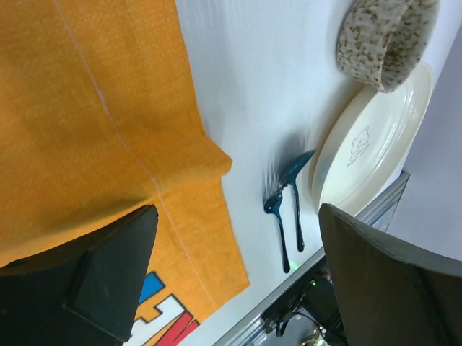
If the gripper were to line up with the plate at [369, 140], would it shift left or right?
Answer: From what I can see, right.
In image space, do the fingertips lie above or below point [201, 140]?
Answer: The fingertips appear below point [201, 140] in the image.
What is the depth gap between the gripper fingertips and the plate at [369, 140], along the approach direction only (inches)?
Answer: 6.5in or so.
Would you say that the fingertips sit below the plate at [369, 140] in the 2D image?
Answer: Yes.
